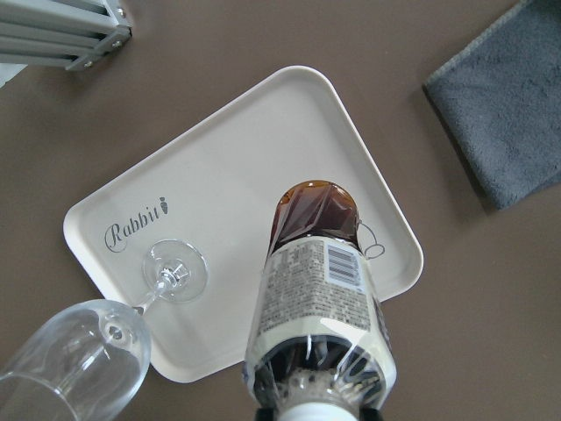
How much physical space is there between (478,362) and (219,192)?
301 millimetres

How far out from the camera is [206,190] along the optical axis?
0.391m

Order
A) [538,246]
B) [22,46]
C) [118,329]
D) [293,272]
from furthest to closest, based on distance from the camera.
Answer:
[538,246] → [22,46] → [118,329] → [293,272]

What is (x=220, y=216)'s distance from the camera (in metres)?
0.397

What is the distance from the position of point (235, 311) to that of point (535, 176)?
0.303 meters

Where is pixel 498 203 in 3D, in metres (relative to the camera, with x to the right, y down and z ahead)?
(0.179, -0.005, 0.335)

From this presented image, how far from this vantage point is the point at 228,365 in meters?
0.443

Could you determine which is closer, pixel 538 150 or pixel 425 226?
pixel 538 150

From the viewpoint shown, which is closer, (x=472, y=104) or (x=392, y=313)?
(x=472, y=104)

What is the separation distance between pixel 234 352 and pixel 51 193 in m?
0.255

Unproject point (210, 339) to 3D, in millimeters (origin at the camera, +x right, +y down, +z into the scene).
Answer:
(-77, 142, 440)

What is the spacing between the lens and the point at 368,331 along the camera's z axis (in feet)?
0.522

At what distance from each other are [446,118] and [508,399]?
28.7 centimetres

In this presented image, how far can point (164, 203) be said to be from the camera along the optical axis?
1.321 feet

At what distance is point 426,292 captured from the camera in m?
0.384

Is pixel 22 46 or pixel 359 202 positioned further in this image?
pixel 359 202

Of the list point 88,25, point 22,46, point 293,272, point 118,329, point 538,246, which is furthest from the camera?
point 538,246

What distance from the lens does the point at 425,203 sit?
14.16 inches

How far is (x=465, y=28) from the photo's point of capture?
12.32 inches

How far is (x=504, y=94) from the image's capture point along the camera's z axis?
0.314 m

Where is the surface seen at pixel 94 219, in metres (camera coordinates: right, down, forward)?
(-0.194, 0.011, 0.420)

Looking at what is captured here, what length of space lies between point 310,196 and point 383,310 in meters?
0.196

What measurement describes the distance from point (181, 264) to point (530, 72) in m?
0.351
